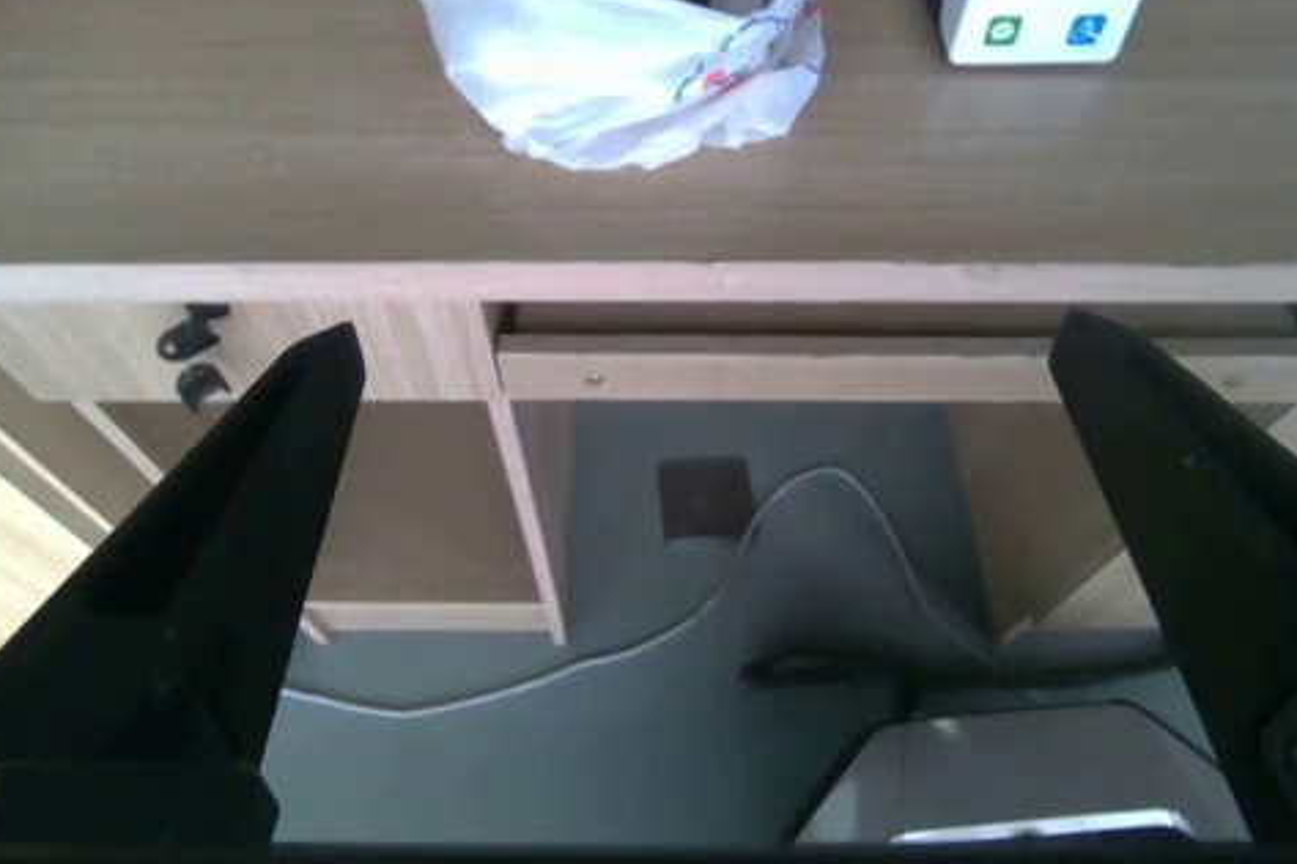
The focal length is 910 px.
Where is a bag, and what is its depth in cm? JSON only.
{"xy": [615, 78], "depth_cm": 41.4}
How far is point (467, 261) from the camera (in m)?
0.42
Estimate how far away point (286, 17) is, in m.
0.52
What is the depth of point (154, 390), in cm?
53.6
